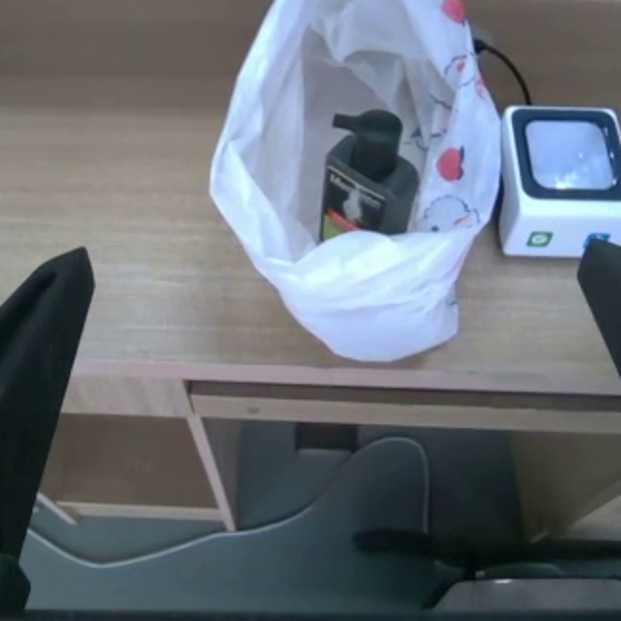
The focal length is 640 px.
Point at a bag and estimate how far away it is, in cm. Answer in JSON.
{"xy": [362, 48], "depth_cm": 60.0}
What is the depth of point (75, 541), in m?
1.058
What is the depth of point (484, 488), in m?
1.090
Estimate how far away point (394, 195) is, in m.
0.426
